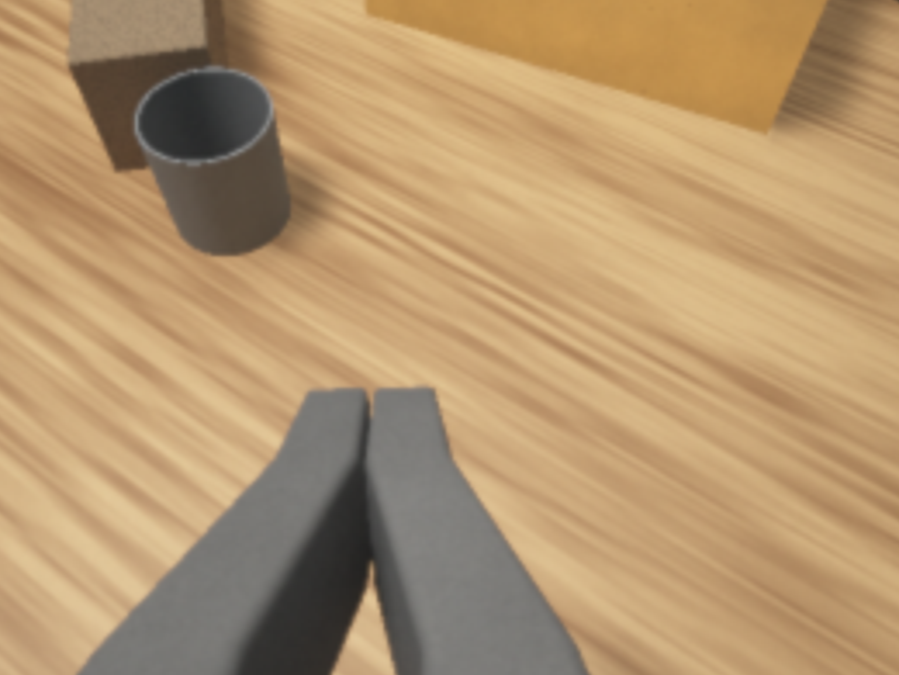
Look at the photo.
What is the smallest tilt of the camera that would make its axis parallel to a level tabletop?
57 degrees

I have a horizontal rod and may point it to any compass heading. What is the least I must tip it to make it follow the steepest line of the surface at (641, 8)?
90 degrees

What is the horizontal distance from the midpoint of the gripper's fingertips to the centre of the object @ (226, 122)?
7.0 inches

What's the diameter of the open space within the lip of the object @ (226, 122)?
1.7 inches

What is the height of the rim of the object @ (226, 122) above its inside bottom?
1.8 inches

